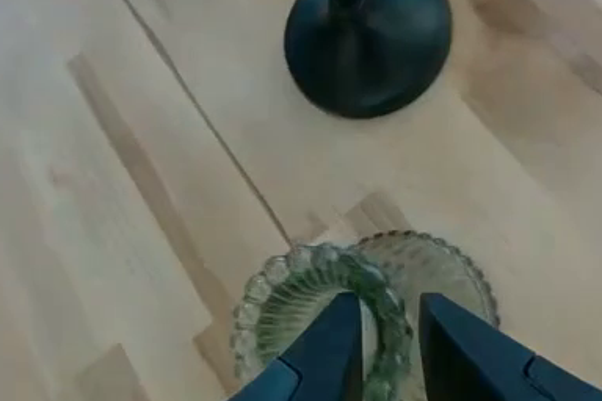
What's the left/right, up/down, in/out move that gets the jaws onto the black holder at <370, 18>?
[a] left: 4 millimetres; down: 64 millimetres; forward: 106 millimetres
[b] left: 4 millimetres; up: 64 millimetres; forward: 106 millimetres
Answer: b
